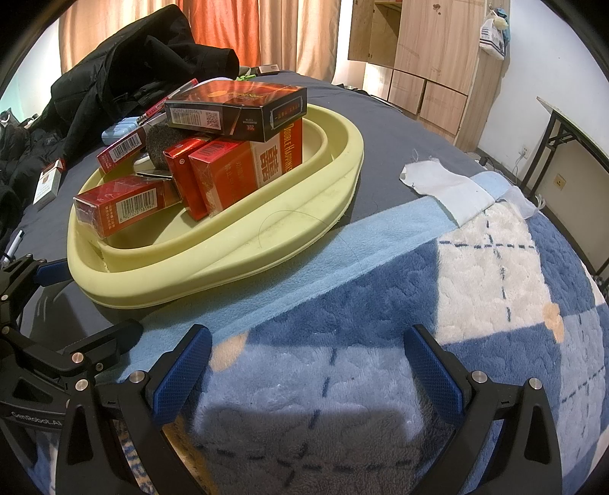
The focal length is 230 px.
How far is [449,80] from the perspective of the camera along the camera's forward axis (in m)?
1.012

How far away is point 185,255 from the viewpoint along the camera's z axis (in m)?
0.103

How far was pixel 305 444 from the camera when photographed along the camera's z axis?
8.3cm

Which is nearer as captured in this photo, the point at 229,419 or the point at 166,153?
the point at 229,419

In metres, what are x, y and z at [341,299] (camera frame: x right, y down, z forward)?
(0.019, 0.022, 0.126)

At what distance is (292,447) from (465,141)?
1.920 meters

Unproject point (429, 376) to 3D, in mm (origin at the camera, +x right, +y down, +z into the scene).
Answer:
(52, 49, 81)

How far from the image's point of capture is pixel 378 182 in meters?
0.189

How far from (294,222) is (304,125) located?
0.447 ft

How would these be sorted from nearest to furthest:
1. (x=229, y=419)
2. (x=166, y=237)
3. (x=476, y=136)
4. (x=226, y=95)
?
(x=229, y=419) → (x=226, y=95) → (x=166, y=237) → (x=476, y=136)

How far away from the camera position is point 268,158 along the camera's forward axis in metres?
0.147

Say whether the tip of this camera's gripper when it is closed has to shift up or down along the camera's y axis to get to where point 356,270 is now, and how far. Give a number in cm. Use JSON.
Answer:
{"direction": "up", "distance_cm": 3.0}

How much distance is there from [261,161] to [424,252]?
0.122 m

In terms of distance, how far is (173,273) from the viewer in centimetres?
10.0

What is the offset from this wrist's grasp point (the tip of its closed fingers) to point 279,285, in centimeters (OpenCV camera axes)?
(-1.6, -2.2, 0.2)

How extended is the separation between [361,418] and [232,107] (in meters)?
0.178

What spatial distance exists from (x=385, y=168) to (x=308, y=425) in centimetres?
21.1

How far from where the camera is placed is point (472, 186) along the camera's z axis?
180 millimetres

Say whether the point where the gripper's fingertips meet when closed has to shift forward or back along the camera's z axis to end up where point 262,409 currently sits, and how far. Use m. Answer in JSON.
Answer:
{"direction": "back", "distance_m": 0.036}

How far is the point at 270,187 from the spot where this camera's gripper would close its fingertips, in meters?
0.084

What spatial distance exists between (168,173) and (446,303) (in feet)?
0.720

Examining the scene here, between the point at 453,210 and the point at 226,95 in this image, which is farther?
the point at 453,210

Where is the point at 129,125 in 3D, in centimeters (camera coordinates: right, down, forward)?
(-31.1, -23.4, 27.8)

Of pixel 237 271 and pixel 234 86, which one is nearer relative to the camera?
pixel 237 271

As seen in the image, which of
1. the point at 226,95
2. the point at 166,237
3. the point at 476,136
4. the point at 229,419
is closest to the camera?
the point at 229,419

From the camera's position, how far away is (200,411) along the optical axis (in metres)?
0.090

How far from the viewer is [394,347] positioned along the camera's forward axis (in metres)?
0.109
